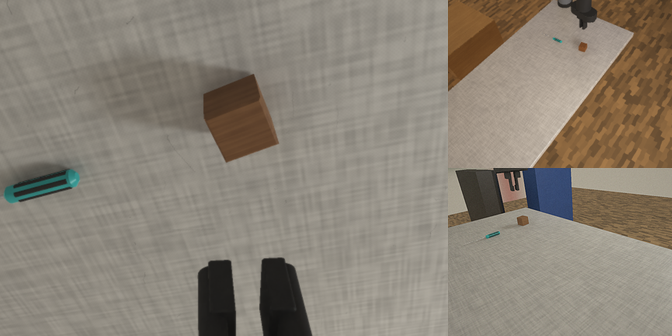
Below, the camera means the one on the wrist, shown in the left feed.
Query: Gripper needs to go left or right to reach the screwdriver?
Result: left
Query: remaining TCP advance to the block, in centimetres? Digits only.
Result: 10.4
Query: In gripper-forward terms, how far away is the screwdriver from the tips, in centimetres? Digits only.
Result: 12.4
